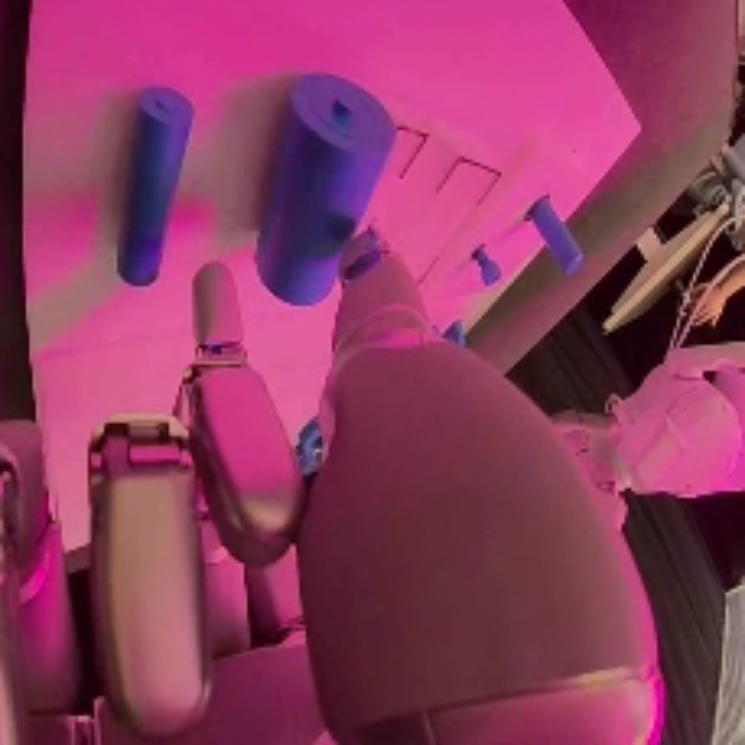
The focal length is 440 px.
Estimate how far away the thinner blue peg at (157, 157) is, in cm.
11.2
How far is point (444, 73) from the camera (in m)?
0.15
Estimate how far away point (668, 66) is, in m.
0.22
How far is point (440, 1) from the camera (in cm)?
12.1
